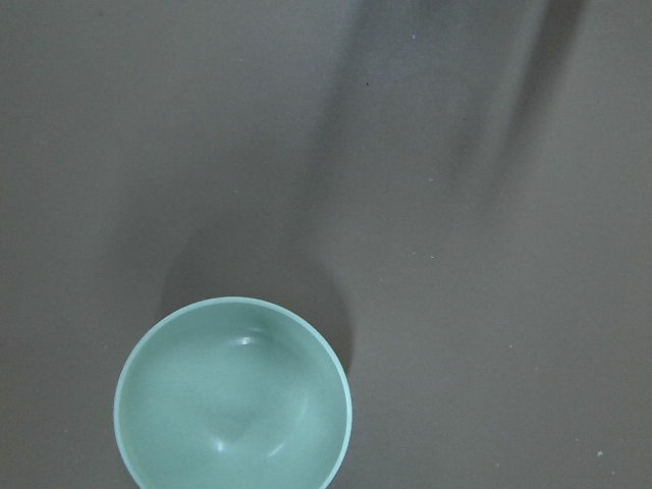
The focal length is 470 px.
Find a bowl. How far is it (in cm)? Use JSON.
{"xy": [234, 396], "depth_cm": 31.4}
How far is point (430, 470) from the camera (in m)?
0.33
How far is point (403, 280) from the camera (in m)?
0.32
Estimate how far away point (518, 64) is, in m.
0.32
